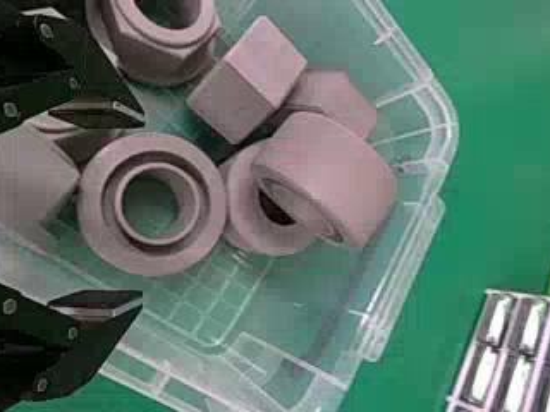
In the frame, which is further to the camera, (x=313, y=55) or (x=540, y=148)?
(x=540, y=148)

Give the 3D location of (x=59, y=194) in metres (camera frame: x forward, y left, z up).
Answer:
(0.215, 0.120, 0.006)

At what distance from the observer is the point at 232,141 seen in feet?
0.953

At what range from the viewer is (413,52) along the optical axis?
0.267 metres

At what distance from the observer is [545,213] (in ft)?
1.994

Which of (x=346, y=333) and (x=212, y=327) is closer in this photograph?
(x=346, y=333)

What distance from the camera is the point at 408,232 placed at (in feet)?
0.850

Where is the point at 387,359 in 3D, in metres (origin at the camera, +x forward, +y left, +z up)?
(0.424, -0.132, -0.181)

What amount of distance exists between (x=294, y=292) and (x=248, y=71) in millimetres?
177

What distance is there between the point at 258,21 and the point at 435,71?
0.345 m

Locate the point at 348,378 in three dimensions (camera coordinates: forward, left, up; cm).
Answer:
(22.5, -4.5, -10.7)

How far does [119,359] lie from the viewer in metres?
0.168

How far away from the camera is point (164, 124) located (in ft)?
1.042

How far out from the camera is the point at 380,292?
24.3 cm

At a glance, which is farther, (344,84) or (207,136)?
(207,136)

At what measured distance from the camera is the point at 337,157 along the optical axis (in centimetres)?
22.5

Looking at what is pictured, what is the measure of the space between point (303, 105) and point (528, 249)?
510 millimetres

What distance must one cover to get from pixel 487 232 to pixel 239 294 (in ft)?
1.305

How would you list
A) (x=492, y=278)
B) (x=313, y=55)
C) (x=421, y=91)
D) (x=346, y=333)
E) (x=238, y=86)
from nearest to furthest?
1. (x=346, y=333)
2. (x=238, y=86)
3. (x=421, y=91)
4. (x=313, y=55)
5. (x=492, y=278)

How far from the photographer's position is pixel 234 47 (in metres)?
0.254

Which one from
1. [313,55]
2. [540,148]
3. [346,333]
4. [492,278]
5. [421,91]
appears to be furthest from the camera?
[540,148]

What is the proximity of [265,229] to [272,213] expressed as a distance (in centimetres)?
1.7

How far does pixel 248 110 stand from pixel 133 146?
0.269 feet
